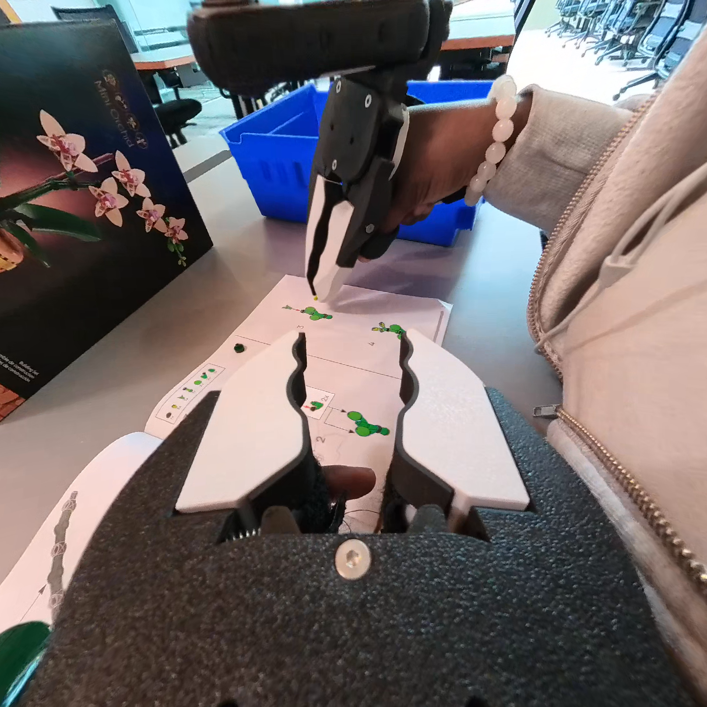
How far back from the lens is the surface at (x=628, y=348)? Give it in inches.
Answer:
Approx. 4.6 inches
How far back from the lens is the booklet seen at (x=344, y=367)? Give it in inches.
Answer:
Approx. 9.1 inches
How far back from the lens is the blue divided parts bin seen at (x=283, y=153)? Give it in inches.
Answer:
Approx. 12.7 inches
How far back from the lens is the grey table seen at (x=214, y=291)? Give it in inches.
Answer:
Approx. 12.2 inches
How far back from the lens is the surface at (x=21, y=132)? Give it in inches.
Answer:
Approx. 7.7 inches
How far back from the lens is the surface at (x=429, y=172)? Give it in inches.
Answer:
Approx. 7.4 inches
